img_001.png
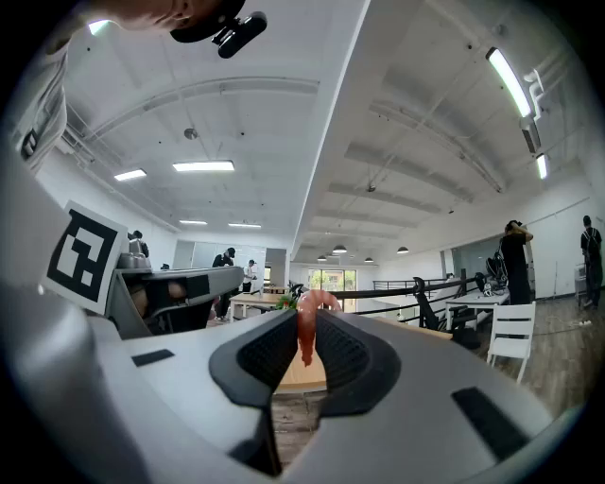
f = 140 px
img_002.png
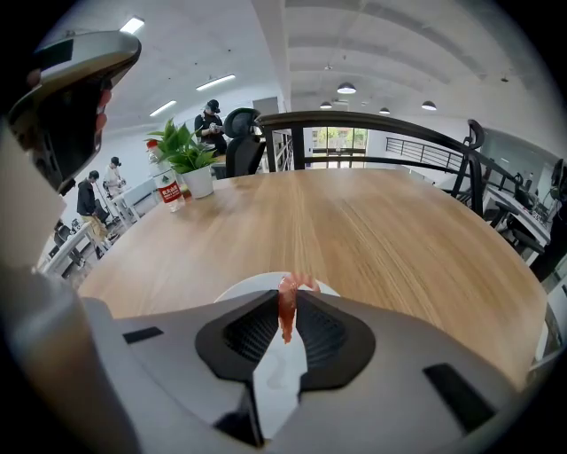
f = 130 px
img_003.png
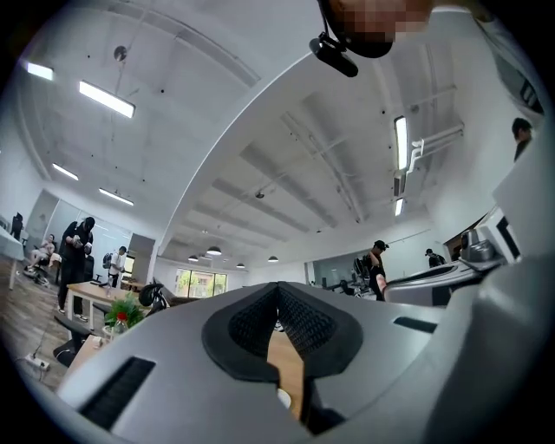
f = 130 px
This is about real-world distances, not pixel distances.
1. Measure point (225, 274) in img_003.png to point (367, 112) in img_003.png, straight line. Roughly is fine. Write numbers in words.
Nine hundred thirty-nine centimetres
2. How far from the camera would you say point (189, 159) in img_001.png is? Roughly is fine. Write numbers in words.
Two hundred seventy-three centimetres
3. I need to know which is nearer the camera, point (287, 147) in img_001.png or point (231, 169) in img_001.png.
Point (231, 169) in img_001.png
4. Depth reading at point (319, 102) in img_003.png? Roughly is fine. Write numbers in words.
One hundred sixty-three centimetres
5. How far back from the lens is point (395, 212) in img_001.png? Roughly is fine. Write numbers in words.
Five hundred nineteen centimetres
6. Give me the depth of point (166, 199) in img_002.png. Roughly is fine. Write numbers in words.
Thirty-three centimetres
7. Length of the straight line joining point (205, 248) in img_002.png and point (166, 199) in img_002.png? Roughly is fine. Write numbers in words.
Twenty-nine centimetres
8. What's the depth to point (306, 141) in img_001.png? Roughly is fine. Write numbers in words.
Two hundred fifty-four centimetres
